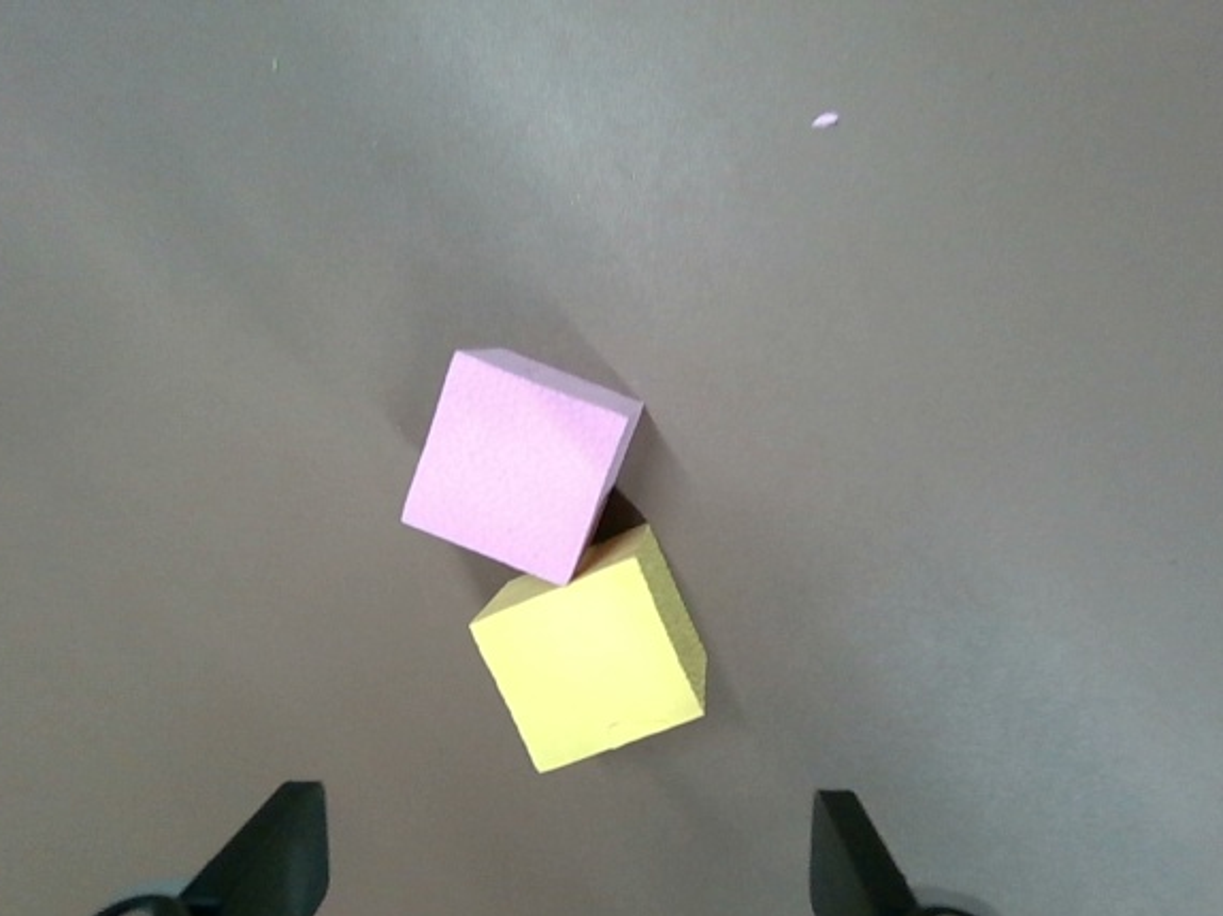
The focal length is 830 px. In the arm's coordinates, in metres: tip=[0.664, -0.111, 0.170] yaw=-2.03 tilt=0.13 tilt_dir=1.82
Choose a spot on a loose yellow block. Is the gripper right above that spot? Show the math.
Loose yellow block: pixel (589, 676)
Spot straight below the gripper: (625, 646)
Gap right in the image ≈ -0.013 m
Gap up in the image ≈ -0.011 m
Image right, in the arm's axes = (cos(yaw), sin(yaw)) = (cos(-2.03), sin(-2.03)) = (-0.443, -0.896)
Image up, in the arm's axes = (-sin(yaw), cos(yaw)) = (0.896, -0.443)
Move = gap right * image right + gap up * image up = -0.013 * (-0.443, -0.896) + (-0.011) * (0.896, -0.443) = (-0.004, 0.017) m
New position = tip + move = (0.664, -0.111) + (-0.004, 0.017) = (0.660, -0.094) m
Distance to move = sqrt((-0.004)^2 + 0.017^2) = 0.017 m
Lined up (within 0.02 m)? 0.017 < 0.02, so yes
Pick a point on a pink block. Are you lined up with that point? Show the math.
Pink block: pixel (520, 463)
Spot straight below the gripper: (625, 646)
Gap right in the image ≈ -0.032 m
Gap up in the image ≈ 0.062 m
Image right, in the arm's axes = (cos(yaw), sin(yaw)) = (cos(-2.03), sin(-2.03)) = (-0.443, -0.896)
Image up, in the arm's axes = (-sin(yaw), cos(yaw)) = (0.896, -0.443)
Move = gap right * image right + gap up * image up = -0.032 * (-0.443, -0.896) + 0.062 * (0.896, -0.443) = (0.070, 0.001) m
New position = tip + move = (0.664, -0.111) + (0.070, 0.001) = (0.734, -0.110) m
Distance to move = sqrt(0.070^2 + 0.001^2) = 0.070 m
Lined up (within 0.02 m)? 0.070 >= 0.02, so no
